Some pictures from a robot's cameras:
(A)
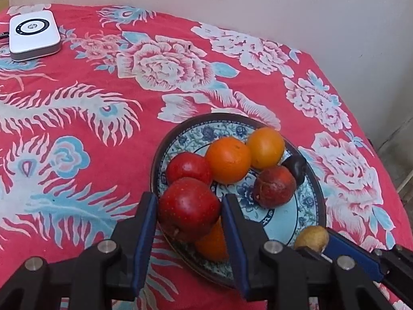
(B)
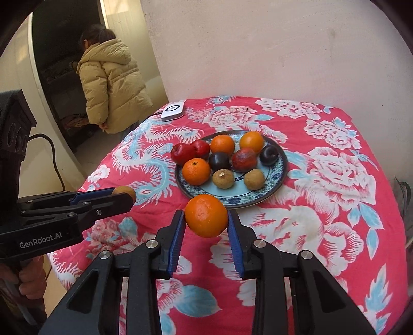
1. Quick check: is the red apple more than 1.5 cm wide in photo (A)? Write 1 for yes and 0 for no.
1
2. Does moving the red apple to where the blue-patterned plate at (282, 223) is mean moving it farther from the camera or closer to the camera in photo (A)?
farther
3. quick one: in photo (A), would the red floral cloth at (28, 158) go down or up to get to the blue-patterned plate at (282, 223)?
down
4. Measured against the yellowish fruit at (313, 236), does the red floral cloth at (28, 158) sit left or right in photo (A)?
left
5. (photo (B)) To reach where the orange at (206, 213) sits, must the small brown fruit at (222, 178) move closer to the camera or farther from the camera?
closer
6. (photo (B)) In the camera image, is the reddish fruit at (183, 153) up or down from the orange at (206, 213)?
up
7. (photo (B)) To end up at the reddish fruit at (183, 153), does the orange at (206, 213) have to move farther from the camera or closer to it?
farther
